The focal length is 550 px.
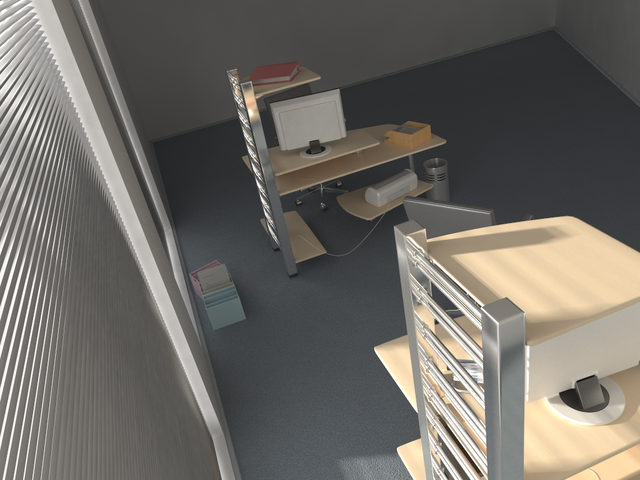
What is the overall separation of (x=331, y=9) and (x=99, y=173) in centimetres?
681

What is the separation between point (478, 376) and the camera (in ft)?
6.22

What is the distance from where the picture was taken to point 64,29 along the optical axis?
6.72ft

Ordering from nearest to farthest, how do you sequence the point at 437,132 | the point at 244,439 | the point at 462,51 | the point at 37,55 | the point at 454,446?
the point at 37,55, the point at 454,446, the point at 244,439, the point at 437,132, the point at 462,51

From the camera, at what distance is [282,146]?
164 inches

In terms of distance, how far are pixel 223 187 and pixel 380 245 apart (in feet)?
7.74

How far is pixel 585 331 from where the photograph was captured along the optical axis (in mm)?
1718

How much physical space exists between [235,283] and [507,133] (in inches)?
138

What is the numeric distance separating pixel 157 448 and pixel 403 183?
3455 millimetres

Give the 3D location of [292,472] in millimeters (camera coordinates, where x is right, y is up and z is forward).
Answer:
(-140, -1201, 2860)

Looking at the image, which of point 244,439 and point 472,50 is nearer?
point 244,439

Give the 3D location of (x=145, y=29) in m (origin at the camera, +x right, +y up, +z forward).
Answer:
(-2.33, 2.82, 7.41)

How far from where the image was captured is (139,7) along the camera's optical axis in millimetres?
7269

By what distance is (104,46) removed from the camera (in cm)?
457

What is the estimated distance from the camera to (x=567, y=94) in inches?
265

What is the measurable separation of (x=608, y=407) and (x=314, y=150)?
2809 mm

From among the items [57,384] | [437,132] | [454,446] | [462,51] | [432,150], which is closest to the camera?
[57,384]

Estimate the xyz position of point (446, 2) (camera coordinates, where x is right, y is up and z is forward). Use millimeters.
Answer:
(1973, 3708, 8642)

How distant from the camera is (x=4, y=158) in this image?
102 centimetres

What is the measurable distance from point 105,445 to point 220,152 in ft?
21.0

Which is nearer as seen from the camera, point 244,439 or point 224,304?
point 244,439

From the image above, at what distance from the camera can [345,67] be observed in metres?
8.56

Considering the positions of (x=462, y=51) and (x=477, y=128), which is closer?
(x=477, y=128)
